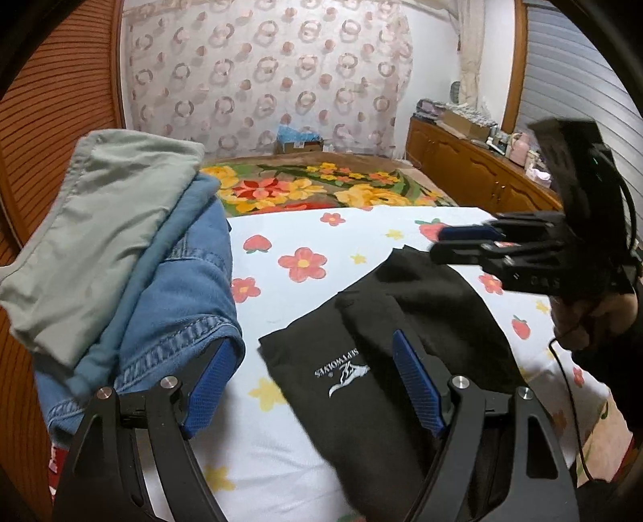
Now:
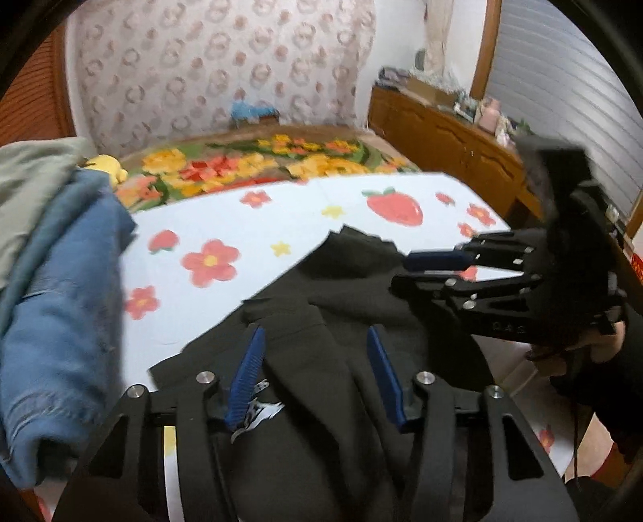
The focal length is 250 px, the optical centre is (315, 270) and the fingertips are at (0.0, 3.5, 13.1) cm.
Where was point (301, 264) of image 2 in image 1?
[376, 270]
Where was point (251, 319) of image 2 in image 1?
[345, 305]
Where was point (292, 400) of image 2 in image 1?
[377, 365]
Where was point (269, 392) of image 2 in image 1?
[359, 358]
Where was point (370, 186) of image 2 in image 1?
[421, 216]
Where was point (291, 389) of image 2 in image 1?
[381, 354]
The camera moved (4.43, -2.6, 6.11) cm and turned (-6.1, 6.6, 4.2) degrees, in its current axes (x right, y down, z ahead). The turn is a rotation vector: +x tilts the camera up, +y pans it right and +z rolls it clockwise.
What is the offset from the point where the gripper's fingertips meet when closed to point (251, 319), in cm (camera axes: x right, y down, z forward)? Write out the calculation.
In image 1: (345, 305)
Lens distortion: small
With the camera's turn undone = (345, 305) rotated by (6.1, -6.6, -4.2) degrees = (317, 277)
Disparity in x = 317 - 251 = 66 px
Pixels from centre = 317 - 315 = 2 px
Depth = (focal length * move right - pixels from centre * move ahead) / disparity = (250 * 4.43 - 2 * 6.11) / 66 = (1107.5 - 12.22) / 66 = 1095.28 / 66 = 16.6 cm
Right of the camera ≈ -4.4 cm
Down from the camera ≈ 3.4 cm
Offset = (right, down, depth) - fingertips = (-4.4, 3.4, 16.6) - (0.0, 3.5, 13.1) = (-4.4, -0.1, 3.5) cm
Between the fingers? no
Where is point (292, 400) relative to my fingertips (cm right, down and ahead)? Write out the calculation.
In image 1: (377, 365)
Lens distortion: too large to triangulate
Depth by eye ≈ 12.7 cm
Right of the camera ≈ -1.3 cm
Down from the camera ≈ 7.4 cm
Offset = (right, down, depth) - fingertips = (-1.3, 7.4, 12.7) - (0.0, 3.5, 13.1) = (-1.3, 3.9, -0.4) cm
Between the fingers? no
